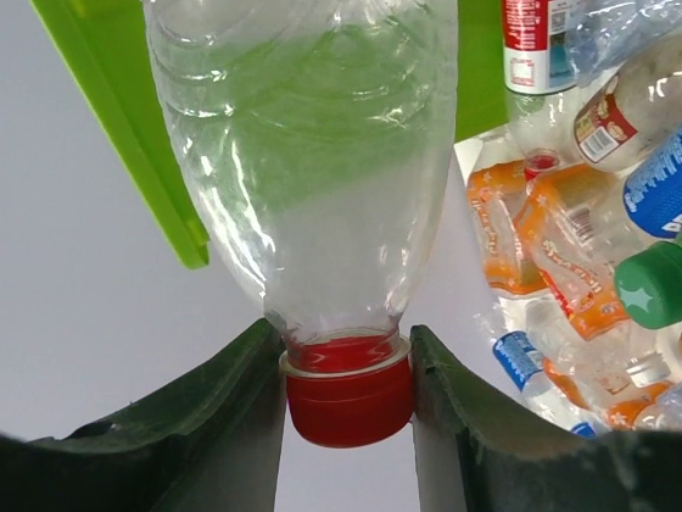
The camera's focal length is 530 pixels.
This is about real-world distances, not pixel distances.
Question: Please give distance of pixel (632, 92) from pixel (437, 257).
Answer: About 0.508 metres apart.

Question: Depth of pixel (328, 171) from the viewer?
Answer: Roughly 0.134 metres from the viewpoint.

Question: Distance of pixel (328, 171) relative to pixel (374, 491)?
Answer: 0.804 metres

